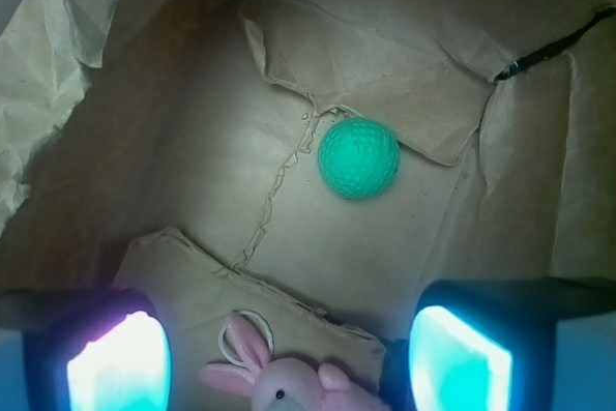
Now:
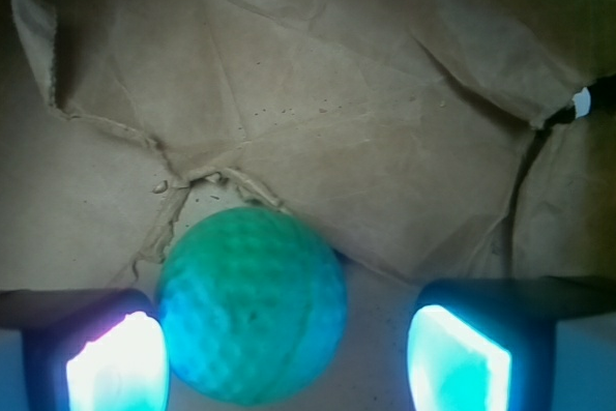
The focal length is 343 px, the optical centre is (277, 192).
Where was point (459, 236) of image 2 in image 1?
[453, 136]
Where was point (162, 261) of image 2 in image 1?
[309, 152]
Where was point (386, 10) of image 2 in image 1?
[418, 22]
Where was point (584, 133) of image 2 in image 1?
[513, 83]
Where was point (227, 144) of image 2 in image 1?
[338, 93]
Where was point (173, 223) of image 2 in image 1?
[313, 133]
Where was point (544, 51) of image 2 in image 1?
[495, 44]
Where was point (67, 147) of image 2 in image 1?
[254, 97]
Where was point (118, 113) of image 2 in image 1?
[288, 79]
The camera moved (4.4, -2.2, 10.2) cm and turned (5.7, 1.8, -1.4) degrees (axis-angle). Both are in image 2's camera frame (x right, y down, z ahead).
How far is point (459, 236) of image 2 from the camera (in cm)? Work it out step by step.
In image 1: (453, 136)
Lens distortion: small
Without the rotation = (453, 136) rotated by (-5.7, -1.8, 1.4) degrees = (439, 175)
Disparity in y = 175 − 236 = -61 px
Pixels from centre = 175 − 192 = -17 px
Depth = (focal length × move down − pixels from centre × move ahead) / disparity = (343 × (-2.2) − (-17) × 10.2) / (-61) = (-754.6 − (-173.4)) / (-61) = -581.2 / (-61) = 9.5 cm
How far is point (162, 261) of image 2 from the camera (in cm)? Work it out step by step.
In image 1: (309, 152)
Lens distortion: small
Without the rotation = (309, 152) rotated by (-5.7, -1.8, 1.4) degrees = (299, 187)
Disparity in x = 299 − 162 = 137 px
Pixels from centre = 299 − 277 = 22 px
Depth = (focal length × move right − pixels from centre × move ahead) / disparity = (343 × 4.4 − 22 × 10.2) / 137 = (1509.2 − 224.4) / 137 = 1284.8 / 137 = 9.4 cm
